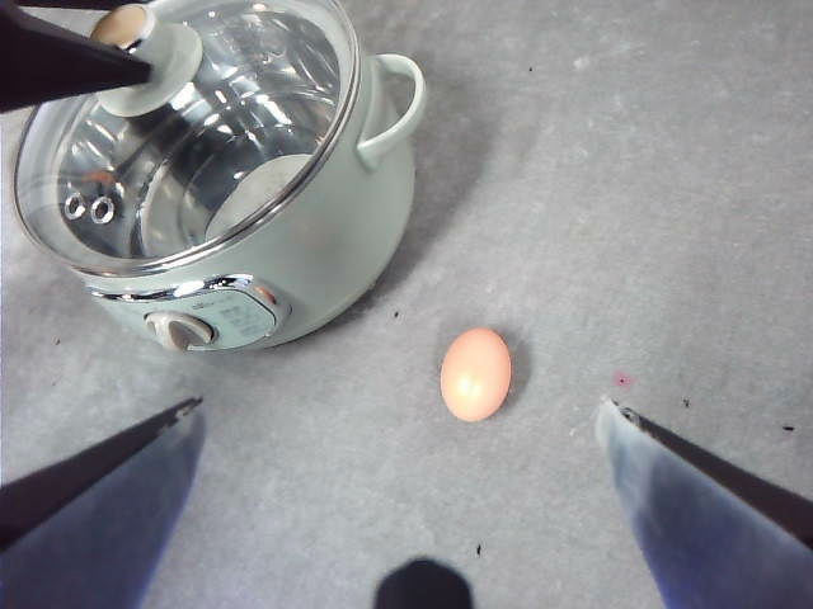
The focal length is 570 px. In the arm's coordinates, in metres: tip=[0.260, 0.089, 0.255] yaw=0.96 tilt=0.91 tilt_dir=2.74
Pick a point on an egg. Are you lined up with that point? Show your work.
Egg: pixel (475, 373)
Where the gripper would land, going straight down: (518, 556)
Gap right in the picture: about -0.014 m
Gap up in the picture: about 0.095 m
Picture right, in the arm's axes = (cos(yaw), sin(yaw)) = (cos(0.96), sin(0.96)) = (0.574, 0.819)
Picture up, in the arm's axes = (-sin(yaw), cos(yaw)) = (-0.819, 0.574)
Move = gap right * picture right + gap up * picture up = -0.014 * (0.574, 0.819) + 0.095 * (-0.819, 0.574) = (-0.086, 0.043) m
Target = tip + move = (0.260, 0.089) + (-0.086, 0.043) = (0.174, 0.132) m
Distance to move = sqrt((-0.086)^2 + 0.043^2) = 0.096 m
Lined up (within 0.02 m)? 0.096 >= 0.02, so no
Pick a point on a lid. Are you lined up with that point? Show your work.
Lid: pixel (142, 178)
Where the gripper would land, going straight down: (518, 556)
Gap right in the picture: about -0.249 m
Gap up in the picture: about 0.251 m
Picture right, in the arm's axes = (cos(yaw), sin(yaw)) = (cos(0.96), sin(0.96)) = (0.574, 0.819)
Picture up, in the arm's axes = (-sin(yaw), cos(yaw)) = (-0.819, 0.574)
Move = gap right * picture right + gap up * picture up = -0.249 * (0.574, 0.819) + 0.251 * (-0.819, 0.574) = (-0.348, -0.060) m
Target = tip + move = (0.260, 0.089) + (-0.348, -0.060) = (-0.088, 0.029) m
Distance to move = sqrt((-0.348)^2 + (-0.060)^2) = 0.353 m
Lined up (within 0.02 m)? 0.353 >= 0.02, so no
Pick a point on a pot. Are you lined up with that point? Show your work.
Pot: pixel (224, 199)
Where the gripper would land, going straight down: (518, 556)
Gap right in the picture: about -0.215 m
Gap up in the picture: about 0.266 m
Picture right, in the arm's axes = (cos(yaw), sin(yaw)) = (cos(0.96), sin(0.96)) = (0.574, 0.819)
Picture up, in the arm's axes = (-sin(yaw), cos(yaw)) = (-0.819, 0.574)
Move = gap right * picture right + gap up * picture up = -0.215 * (0.574, 0.819) + 0.266 * (-0.819, 0.574) = (-0.341, -0.023) m
Target = tip + move = (0.260, 0.089) + (-0.341, -0.023) = (-0.081, 0.066) m
Distance to move = sqrt((-0.341)^2 + (-0.023)^2) = 0.342 m
Lined up (within 0.02 m)? 0.342 >= 0.02, so no
